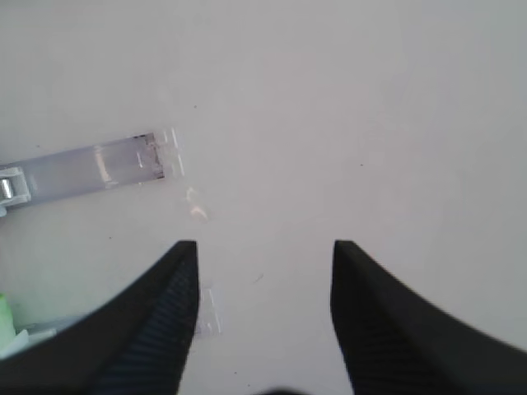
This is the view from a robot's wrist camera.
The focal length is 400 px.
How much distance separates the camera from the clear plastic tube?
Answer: Approx. 30.0 centimeters
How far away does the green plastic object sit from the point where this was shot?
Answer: Approx. 28.3 centimeters
